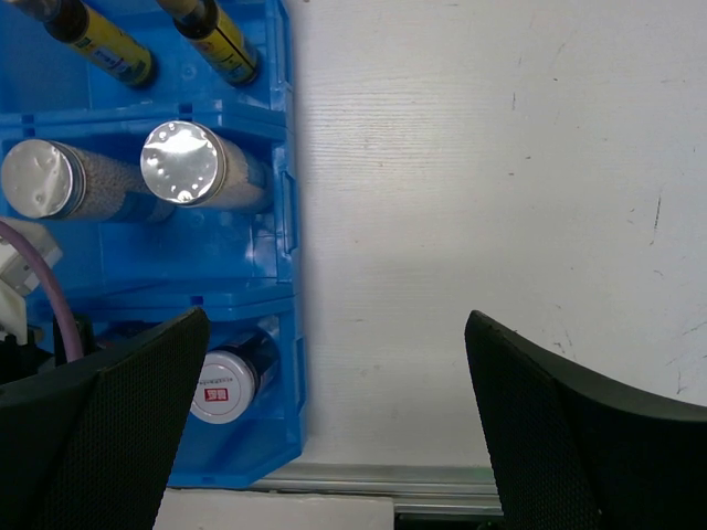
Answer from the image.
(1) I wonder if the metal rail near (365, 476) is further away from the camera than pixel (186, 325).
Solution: yes
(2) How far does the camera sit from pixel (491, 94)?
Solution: 41.8cm
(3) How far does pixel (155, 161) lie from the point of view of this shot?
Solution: 29.6cm
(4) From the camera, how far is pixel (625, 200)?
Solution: 41.3cm
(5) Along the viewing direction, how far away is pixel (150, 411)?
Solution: 10.9cm
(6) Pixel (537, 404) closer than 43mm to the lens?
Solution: no
